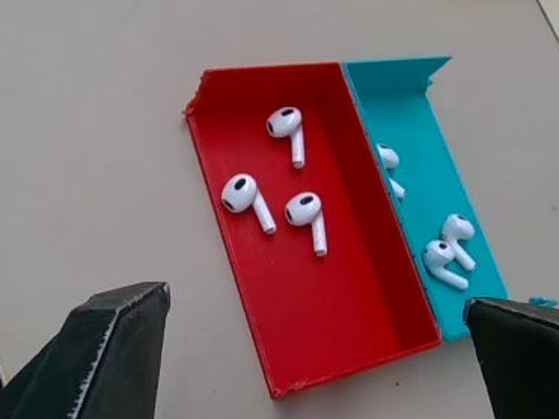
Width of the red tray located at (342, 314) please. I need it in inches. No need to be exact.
Roughly 3 inches.
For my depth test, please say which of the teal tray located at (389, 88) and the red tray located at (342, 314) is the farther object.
The teal tray.
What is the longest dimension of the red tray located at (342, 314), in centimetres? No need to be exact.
Roughly 15 centimetres.
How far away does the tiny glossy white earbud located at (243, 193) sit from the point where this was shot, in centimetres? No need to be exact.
Roughly 27 centimetres.
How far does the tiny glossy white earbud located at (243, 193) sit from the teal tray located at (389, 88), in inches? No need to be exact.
Roughly 5 inches.
